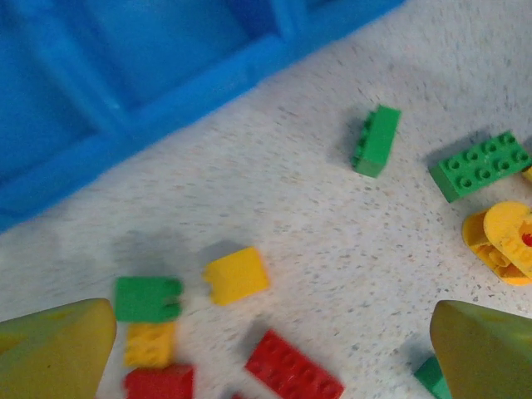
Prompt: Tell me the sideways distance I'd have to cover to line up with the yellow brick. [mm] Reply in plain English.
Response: 23 millimeters left, approximately.

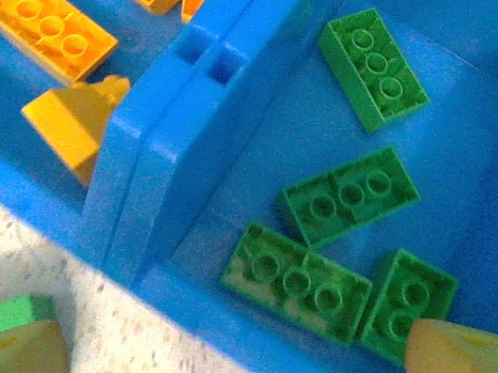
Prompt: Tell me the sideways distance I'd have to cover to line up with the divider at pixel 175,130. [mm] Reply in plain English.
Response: 15 millimeters left, approximately.

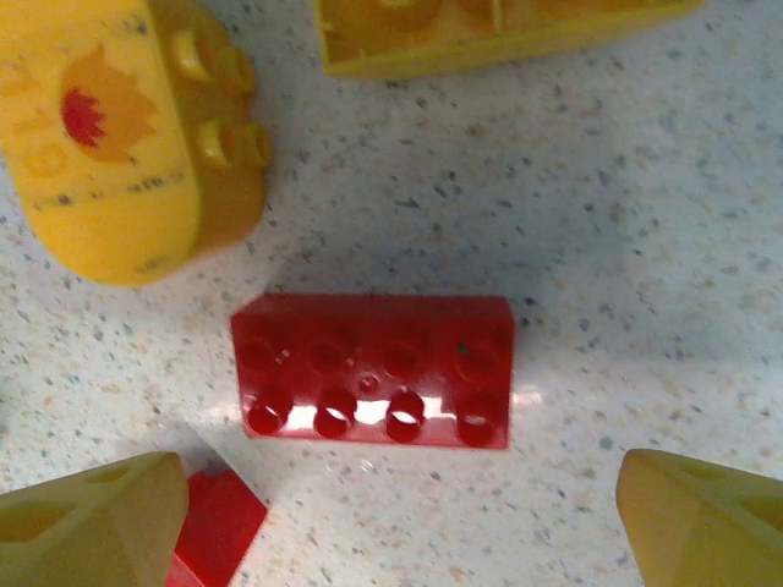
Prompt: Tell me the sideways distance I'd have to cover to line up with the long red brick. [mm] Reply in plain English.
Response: 6 millimeters left, approximately.

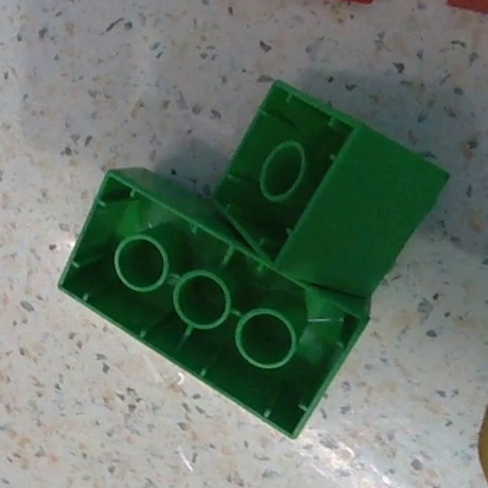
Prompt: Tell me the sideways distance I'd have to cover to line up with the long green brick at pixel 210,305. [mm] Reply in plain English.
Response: 1 millimeter right, approximately.

